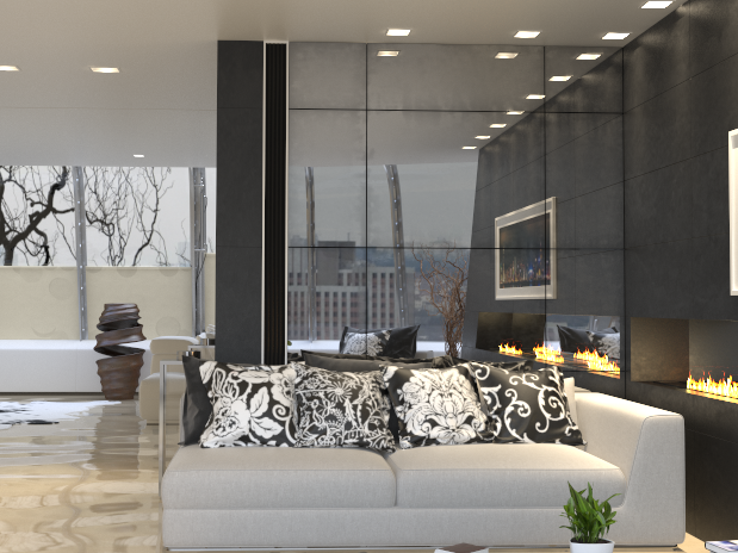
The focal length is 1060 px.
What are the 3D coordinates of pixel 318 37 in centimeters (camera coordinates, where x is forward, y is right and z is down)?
(659, -31, -150)

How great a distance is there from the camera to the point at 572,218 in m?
6.82

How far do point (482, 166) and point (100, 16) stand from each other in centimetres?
252

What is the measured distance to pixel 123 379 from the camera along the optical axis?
43.7 feet

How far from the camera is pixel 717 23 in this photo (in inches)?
216

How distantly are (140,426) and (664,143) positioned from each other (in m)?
6.35

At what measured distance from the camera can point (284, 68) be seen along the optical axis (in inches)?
263

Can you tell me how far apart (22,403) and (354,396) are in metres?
8.16

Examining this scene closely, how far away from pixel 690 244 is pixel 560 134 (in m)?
1.37

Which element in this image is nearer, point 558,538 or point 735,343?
point 558,538

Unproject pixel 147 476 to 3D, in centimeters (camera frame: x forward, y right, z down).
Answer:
(750, -158, 143)

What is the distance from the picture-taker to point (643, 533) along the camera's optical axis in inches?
212

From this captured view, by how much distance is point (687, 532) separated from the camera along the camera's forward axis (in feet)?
19.2

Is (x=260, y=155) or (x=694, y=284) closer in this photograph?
(x=694, y=284)

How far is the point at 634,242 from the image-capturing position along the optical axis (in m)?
6.66

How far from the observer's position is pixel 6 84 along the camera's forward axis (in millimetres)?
7912

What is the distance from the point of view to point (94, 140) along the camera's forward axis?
10659 millimetres

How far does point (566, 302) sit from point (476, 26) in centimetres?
183

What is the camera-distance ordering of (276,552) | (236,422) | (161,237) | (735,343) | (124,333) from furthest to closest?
(161,237) > (124,333) > (735,343) > (236,422) > (276,552)

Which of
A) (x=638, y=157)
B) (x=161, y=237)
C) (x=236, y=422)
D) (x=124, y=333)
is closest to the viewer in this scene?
(x=236, y=422)

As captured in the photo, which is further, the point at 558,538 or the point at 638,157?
the point at 638,157

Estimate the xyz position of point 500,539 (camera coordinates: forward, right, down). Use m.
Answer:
(5.32, 0.65, 1.31)

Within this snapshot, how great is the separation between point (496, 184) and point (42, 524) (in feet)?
11.2
